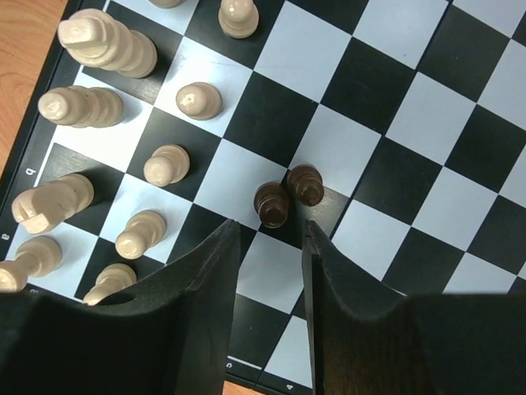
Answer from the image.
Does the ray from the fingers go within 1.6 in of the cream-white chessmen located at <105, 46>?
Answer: No
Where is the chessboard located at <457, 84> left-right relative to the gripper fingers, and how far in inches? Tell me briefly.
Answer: Around 3.2 in right.
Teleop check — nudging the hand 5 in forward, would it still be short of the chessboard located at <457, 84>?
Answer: No
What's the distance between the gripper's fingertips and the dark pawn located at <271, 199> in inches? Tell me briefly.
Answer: Roughly 0.5 in.
